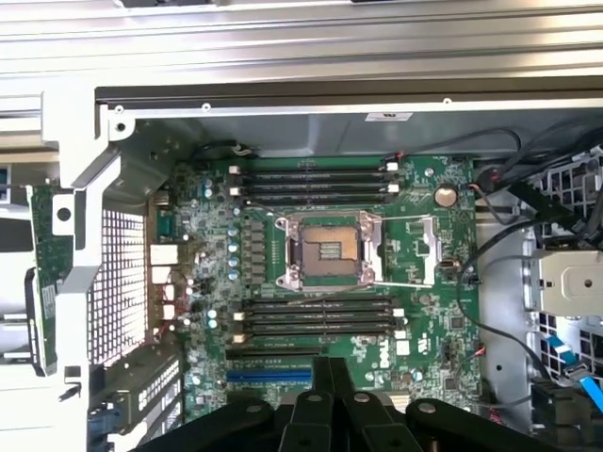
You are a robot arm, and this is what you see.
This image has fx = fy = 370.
Answer this for the image: the spot at [518, 335] closer to the camera than the spot at [531, 272]? Yes or no?

no

What distance separates the spot at [273, 109] from the camera? Report lengths in cm.

21.0 cm

what depth is the spot at [381, 302] at
Report lengths in cm.

35.3 cm

Need depth of the spot at [236, 247] from the camera. Report lengths in cm.

35.0 cm

